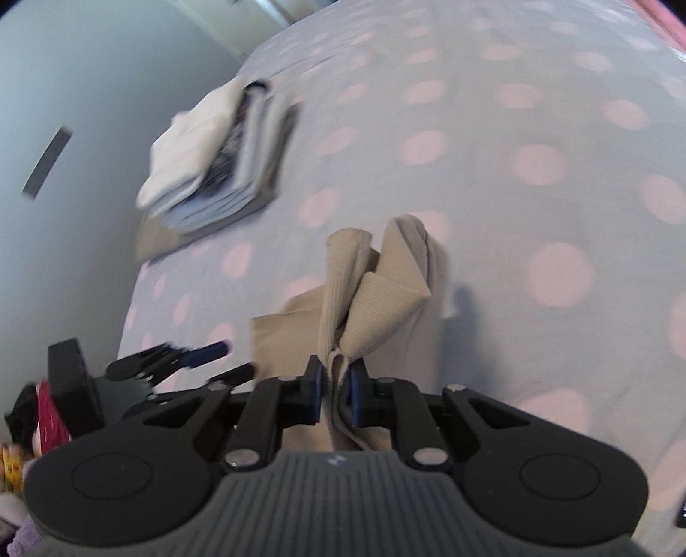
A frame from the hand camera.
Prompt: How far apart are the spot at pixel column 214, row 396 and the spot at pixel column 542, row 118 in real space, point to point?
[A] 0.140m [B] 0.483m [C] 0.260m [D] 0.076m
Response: [B] 0.483m

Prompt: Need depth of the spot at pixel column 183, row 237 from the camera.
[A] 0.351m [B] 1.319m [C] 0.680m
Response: [C] 0.680m

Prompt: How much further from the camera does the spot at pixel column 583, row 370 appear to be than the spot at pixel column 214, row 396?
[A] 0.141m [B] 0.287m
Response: [A] 0.141m

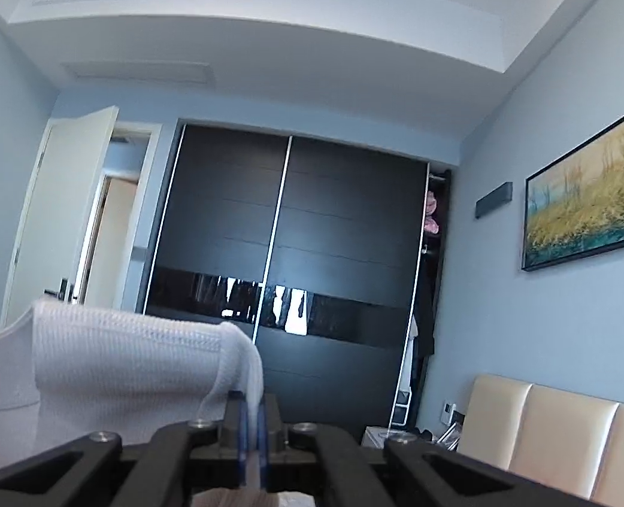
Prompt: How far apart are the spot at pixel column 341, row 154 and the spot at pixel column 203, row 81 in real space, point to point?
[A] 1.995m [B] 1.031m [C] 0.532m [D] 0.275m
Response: [B] 1.031m

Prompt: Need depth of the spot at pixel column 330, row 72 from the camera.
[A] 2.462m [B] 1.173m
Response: [A] 2.462m

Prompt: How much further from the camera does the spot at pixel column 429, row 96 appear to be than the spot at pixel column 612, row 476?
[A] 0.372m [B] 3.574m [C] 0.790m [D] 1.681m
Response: [D] 1.681m

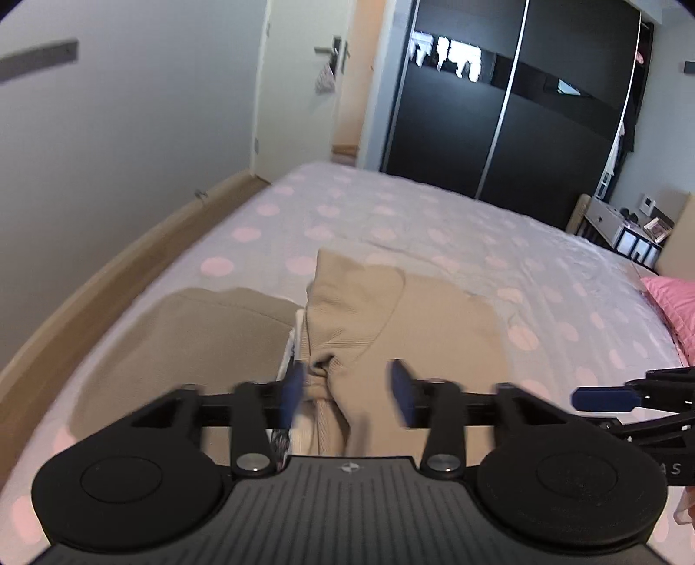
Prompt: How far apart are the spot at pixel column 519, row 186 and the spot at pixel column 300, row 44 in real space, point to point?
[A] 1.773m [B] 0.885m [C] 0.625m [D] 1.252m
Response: [A] 1.773m

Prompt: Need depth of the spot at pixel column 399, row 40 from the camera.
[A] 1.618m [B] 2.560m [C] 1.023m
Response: [A] 1.618m

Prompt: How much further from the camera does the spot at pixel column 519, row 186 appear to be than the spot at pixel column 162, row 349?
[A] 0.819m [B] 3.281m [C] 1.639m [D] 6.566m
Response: [C] 1.639m

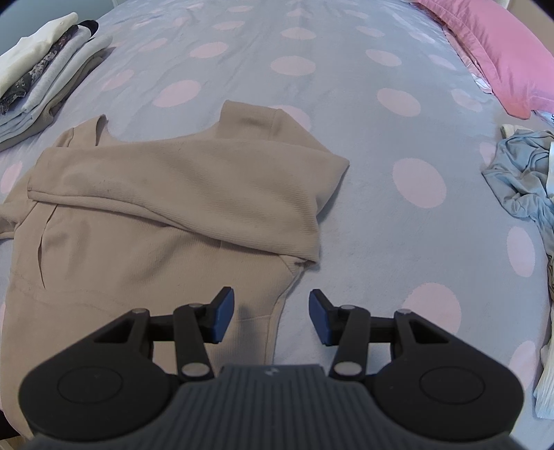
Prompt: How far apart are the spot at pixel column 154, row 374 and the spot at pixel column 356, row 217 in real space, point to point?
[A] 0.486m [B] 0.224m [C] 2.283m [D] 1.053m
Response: [B] 0.224m

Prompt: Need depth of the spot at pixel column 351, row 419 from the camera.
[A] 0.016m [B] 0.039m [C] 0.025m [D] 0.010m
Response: [B] 0.039m

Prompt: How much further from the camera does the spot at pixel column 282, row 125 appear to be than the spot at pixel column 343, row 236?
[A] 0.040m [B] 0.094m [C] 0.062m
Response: [A] 0.040m

